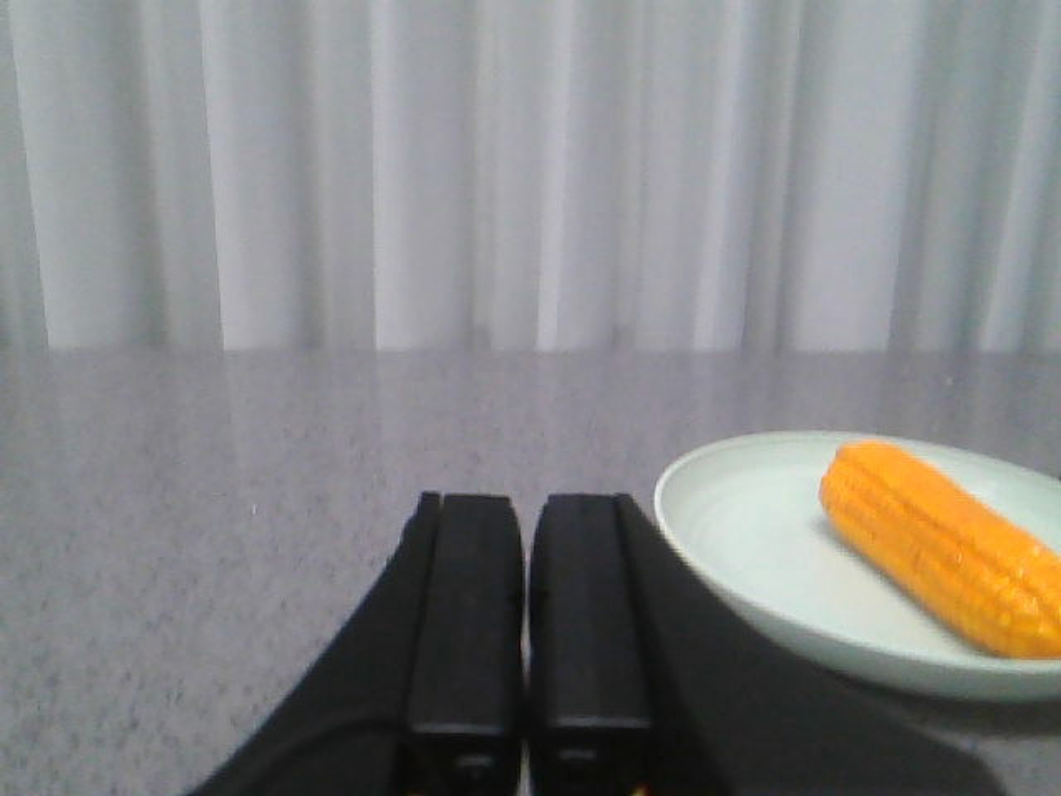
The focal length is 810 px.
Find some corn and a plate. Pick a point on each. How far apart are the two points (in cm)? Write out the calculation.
Corn: at (973, 567), depth ≈ 29.1 cm
Plate: at (738, 513), depth ≈ 39.2 cm
Difference in the image plane ≈ 5.7 cm
Depth difference = 39.2 - 29.1 = 10.1 cm
Distance = √(difference in the image plane² + depth difference²) = √(5.7² + 10.1²) = 11.6 cm
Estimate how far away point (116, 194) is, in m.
0.700
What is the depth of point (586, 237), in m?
0.710
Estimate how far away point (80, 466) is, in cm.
46.7
